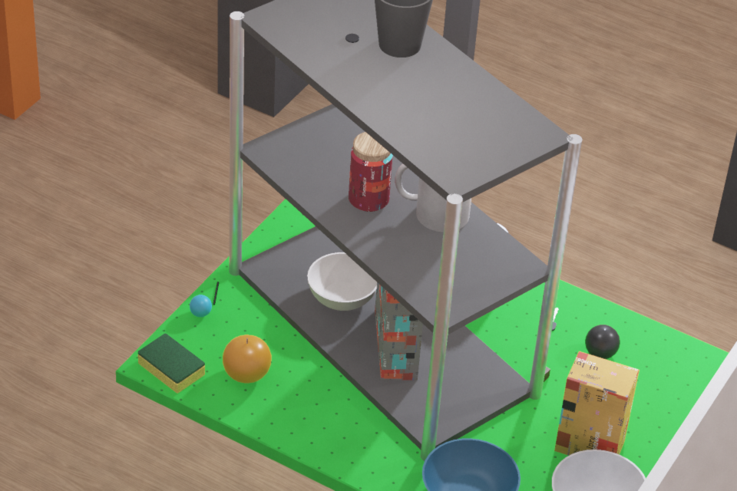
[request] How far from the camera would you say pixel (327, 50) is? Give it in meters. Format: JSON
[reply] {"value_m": 2.94}
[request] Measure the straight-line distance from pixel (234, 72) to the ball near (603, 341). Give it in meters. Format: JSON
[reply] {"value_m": 0.73}
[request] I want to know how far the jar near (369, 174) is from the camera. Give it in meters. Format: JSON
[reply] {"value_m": 3.01}
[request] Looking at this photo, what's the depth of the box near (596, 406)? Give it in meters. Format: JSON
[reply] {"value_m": 2.99}
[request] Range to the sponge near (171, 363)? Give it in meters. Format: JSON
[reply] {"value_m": 3.14}
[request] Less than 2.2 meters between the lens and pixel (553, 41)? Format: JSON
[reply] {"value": false}
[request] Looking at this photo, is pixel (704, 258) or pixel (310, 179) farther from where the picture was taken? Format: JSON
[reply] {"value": "pixel (704, 258)"}
